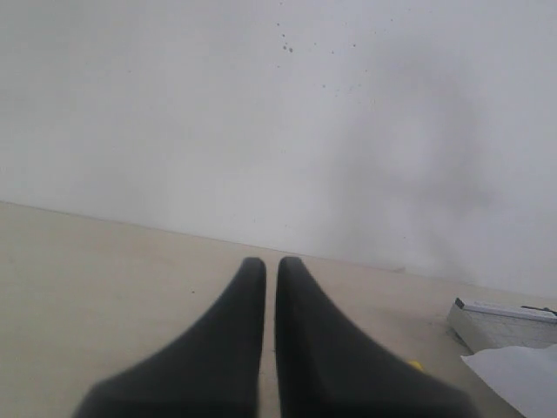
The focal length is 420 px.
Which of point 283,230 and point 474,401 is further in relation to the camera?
point 283,230

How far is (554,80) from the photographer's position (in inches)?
25.95

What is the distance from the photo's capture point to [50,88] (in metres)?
0.619

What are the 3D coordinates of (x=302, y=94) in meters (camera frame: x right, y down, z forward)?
(0.046, -0.146, 0.639)

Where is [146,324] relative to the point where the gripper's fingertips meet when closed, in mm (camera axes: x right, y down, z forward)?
(-140, 121, 348)

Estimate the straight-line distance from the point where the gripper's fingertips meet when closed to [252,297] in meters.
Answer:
0.031

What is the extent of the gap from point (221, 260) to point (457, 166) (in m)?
0.414

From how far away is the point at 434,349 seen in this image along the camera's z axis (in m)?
0.551

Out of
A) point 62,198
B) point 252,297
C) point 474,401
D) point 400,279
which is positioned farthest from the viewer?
point 400,279

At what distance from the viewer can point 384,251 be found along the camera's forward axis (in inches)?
29.15

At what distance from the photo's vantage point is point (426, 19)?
0.615 m

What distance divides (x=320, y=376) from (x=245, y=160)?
613 mm

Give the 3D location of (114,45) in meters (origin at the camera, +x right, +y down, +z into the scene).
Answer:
(-0.226, -0.207, 0.605)

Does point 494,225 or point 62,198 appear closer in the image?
point 62,198

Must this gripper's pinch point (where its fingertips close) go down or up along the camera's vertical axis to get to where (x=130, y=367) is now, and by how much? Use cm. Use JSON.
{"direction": "down", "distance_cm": 14.2}

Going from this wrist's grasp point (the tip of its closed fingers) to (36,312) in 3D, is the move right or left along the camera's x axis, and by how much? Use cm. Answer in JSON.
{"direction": "left", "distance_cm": 25.0}

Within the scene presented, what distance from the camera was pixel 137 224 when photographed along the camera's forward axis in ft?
2.278

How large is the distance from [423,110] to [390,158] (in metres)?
0.090

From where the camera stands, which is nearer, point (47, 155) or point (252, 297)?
point (252, 297)

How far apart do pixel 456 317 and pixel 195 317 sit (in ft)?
1.207

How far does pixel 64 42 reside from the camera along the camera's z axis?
1.969ft

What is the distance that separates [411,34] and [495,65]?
0.143 meters

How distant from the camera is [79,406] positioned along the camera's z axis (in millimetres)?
356

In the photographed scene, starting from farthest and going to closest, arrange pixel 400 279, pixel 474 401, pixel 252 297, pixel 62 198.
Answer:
pixel 400 279
pixel 62 198
pixel 474 401
pixel 252 297

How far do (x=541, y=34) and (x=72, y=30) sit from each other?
68.6cm

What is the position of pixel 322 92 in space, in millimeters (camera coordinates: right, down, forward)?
(76, -149, 640)

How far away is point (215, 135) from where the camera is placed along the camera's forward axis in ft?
2.143
